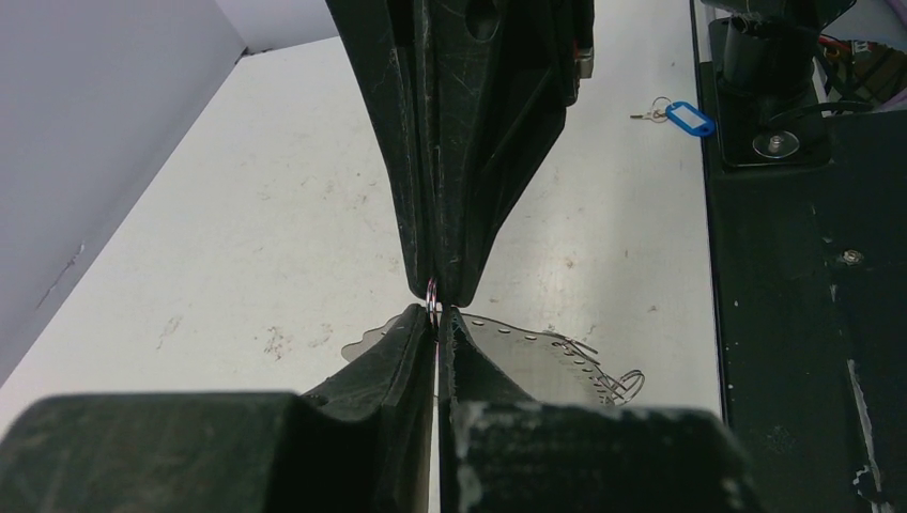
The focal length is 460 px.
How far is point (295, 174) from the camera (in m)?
0.552
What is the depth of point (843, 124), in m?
0.349
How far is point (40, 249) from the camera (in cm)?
57.3
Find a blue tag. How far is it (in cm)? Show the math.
Pixel: (681, 112)
Edges: (669, 104), (710, 134)
Apparent span = sqrt((710 - 669)^2 + (134 - 104)^2) = 51 px
Actual span: about 4.6 cm
Distance = focal length * actual span / apparent span = 460 * 4.6 / 51 = 41.5 cm
